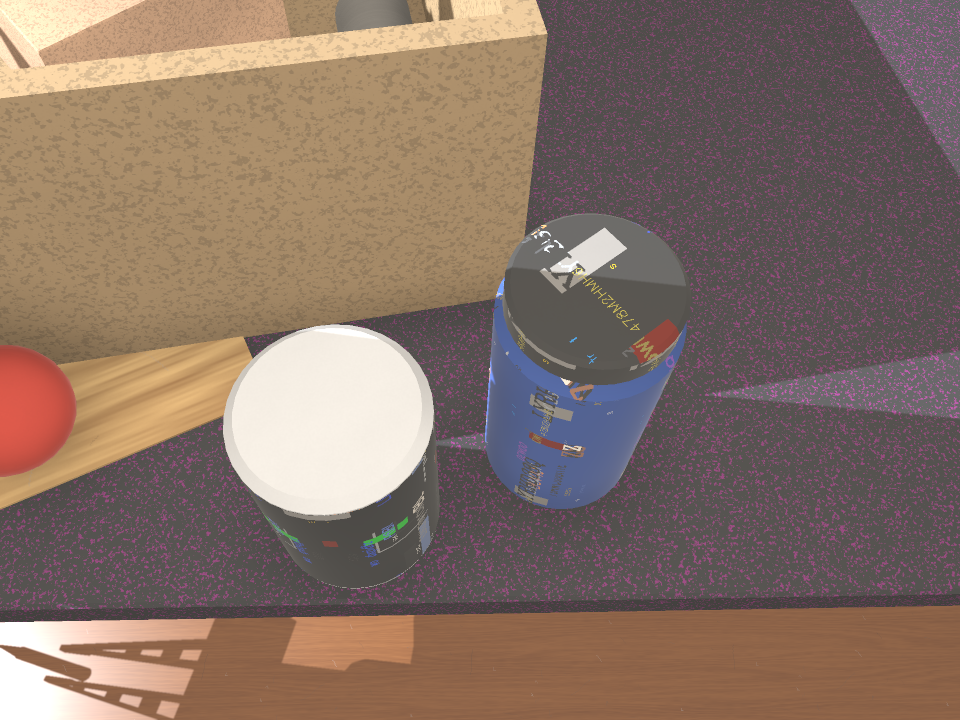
Input: Quick check: width of the can located at (338, 451)? Round it.
Output: 7 cm
Input: Is the jar's width under 20 cm?
Output: Yes
Input: Checking: how far is the jar from my camera right now? Round it.
Output: 27 cm
Input: Measure the straight-line distance from the jar located at (580, 355) to the can located at (338, 451). Round it.
Output: 9 cm
